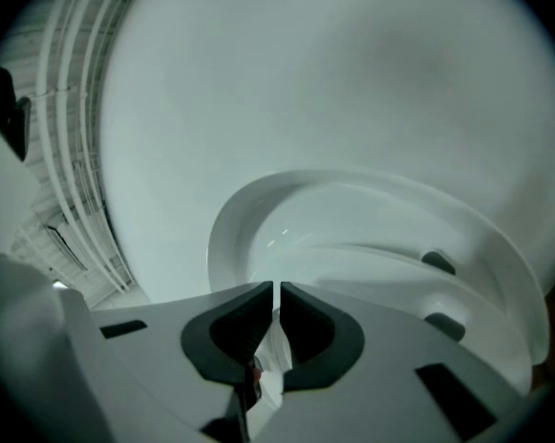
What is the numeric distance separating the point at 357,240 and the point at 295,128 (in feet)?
0.410

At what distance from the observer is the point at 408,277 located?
103mm

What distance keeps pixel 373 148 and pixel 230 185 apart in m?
0.169

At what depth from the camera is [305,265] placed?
160 millimetres

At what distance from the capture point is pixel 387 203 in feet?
0.331

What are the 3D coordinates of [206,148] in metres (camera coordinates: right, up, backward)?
(-0.107, 0.110, -0.191)

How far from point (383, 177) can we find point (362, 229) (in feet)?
0.161

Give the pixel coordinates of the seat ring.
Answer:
[378, 213]

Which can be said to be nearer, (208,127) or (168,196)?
(208,127)

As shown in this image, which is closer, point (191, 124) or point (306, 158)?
point (306, 158)

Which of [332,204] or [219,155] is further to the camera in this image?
[219,155]

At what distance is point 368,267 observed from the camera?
123 millimetres

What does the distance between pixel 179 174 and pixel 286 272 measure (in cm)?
25.8

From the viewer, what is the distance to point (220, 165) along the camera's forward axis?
0.619ft

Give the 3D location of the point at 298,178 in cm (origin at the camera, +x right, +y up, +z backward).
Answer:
(2.0, 4.2, -13.4)

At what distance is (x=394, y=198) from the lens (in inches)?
3.68

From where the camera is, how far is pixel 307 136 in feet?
0.408

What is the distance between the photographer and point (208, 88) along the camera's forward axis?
153mm
